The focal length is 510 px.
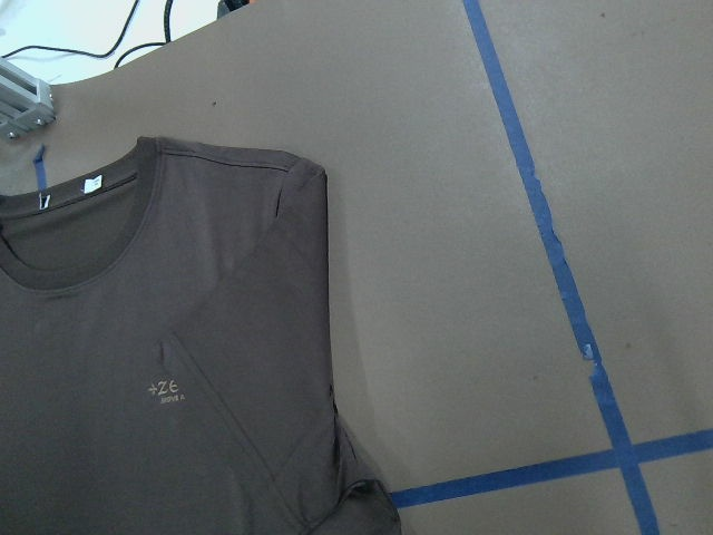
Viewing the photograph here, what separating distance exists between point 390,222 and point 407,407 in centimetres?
12.5

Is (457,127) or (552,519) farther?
(457,127)

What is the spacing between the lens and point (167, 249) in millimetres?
411

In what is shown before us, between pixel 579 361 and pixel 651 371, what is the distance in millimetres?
37

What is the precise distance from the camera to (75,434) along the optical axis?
1.318ft

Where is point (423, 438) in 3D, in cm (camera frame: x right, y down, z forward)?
(4.1, 10.8, 32.1)

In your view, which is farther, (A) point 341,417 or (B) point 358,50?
(B) point 358,50

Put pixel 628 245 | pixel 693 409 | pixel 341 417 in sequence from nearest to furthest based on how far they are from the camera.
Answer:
pixel 693 409 < pixel 628 245 < pixel 341 417

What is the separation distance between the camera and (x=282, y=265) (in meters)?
0.371

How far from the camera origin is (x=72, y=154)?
46.5 cm

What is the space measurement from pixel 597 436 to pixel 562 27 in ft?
0.870

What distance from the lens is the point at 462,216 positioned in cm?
34.3

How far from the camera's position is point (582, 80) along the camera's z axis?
1.107 ft

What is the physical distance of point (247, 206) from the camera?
15.56 inches

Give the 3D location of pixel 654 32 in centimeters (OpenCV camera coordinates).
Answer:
(19.1, -15.0, 33.0)

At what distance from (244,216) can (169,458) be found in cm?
18.4

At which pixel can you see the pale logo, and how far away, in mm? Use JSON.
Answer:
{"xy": [168, 389], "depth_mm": 383}

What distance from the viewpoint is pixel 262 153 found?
40.2cm
